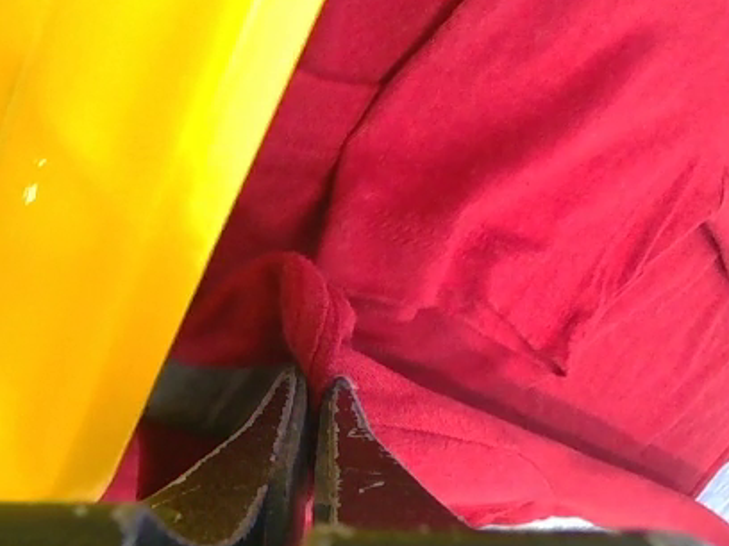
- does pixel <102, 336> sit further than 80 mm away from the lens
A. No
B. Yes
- B
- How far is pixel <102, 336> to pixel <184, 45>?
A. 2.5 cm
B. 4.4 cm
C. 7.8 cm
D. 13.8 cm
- B
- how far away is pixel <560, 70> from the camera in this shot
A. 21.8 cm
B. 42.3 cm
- A
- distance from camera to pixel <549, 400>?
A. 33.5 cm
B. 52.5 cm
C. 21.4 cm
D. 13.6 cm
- A
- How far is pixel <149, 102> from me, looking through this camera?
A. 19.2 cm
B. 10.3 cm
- B
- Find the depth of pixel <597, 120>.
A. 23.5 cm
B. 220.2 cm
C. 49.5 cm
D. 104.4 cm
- A
